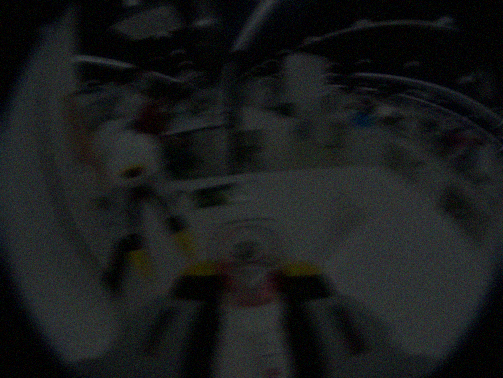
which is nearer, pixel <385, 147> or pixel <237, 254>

pixel <237, 254>

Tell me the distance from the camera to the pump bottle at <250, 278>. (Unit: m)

~0.07 m

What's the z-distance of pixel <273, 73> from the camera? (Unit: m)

~4.68 m

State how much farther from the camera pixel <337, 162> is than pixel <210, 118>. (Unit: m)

~1.91 m

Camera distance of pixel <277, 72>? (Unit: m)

~4.63 m

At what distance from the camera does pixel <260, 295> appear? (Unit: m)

~0.08 m

